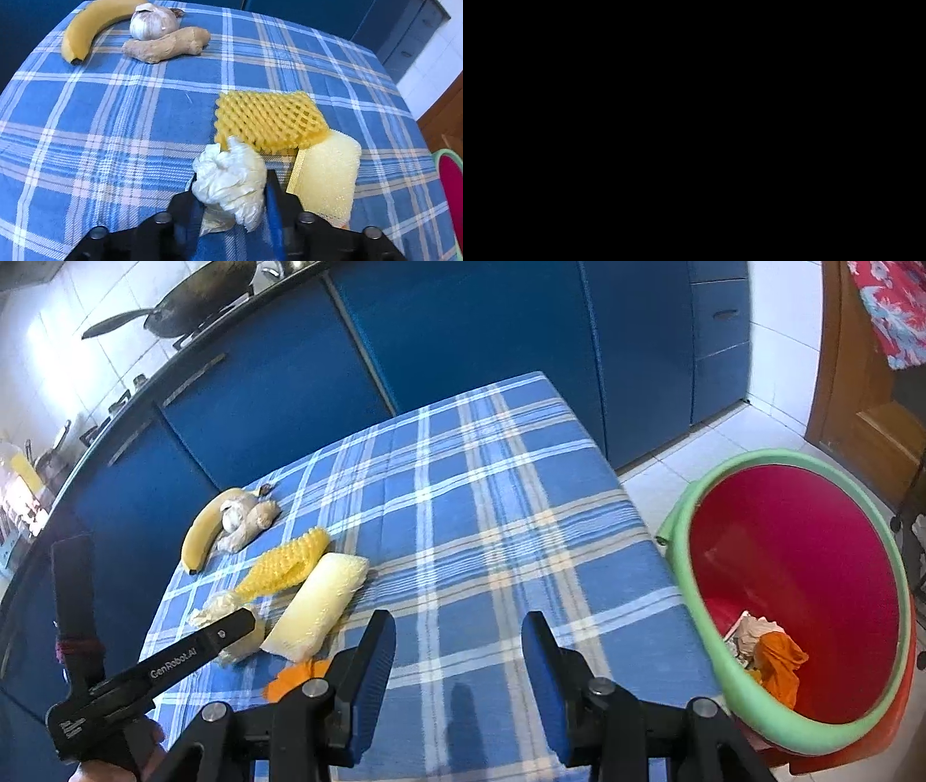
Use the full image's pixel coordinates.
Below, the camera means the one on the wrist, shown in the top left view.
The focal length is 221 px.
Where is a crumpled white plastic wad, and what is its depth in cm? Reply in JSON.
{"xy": [228, 182], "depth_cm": 9.7}
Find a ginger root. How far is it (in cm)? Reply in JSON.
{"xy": [168, 46], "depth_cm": 19.8}
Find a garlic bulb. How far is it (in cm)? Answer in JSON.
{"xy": [151, 21], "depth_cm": 20.2}
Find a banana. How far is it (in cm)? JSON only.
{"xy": [100, 21], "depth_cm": 20.3}
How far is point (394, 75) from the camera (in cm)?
108.9
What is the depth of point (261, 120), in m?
0.161
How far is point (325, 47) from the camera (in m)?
0.310
